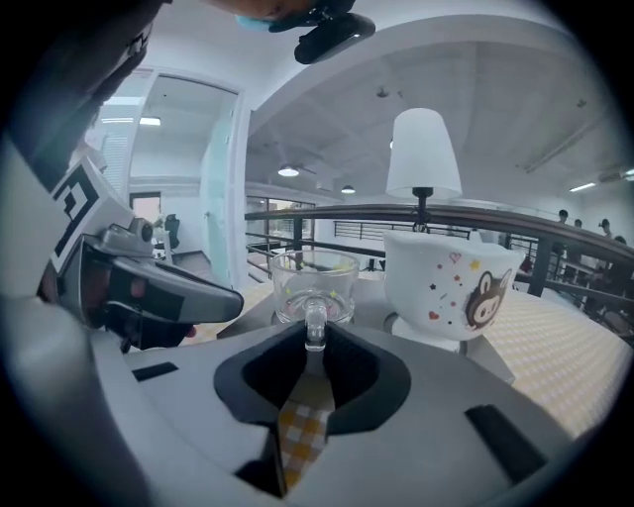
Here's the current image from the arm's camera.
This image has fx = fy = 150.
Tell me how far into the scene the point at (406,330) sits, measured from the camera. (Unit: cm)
13.2 cm.
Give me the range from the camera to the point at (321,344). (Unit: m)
0.097 m.
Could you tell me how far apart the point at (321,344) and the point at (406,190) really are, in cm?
32.7 cm.
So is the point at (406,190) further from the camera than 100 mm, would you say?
Yes.
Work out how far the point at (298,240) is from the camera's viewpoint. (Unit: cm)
106.5 cm.
